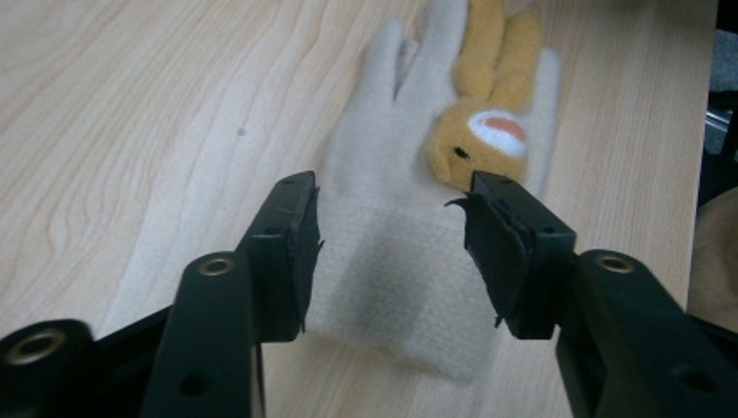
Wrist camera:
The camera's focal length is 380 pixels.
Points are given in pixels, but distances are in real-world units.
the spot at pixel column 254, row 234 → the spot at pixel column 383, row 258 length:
8.1 cm
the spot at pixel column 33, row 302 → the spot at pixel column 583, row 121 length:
28.2 cm
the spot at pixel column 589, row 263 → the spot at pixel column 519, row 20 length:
18.7 cm
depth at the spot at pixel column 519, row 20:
21.2 cm
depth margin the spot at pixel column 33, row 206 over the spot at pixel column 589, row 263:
9.5 cm
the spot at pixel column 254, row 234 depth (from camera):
7.8 cm
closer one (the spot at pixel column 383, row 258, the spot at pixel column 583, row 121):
The spot at pixel column 383, row 258
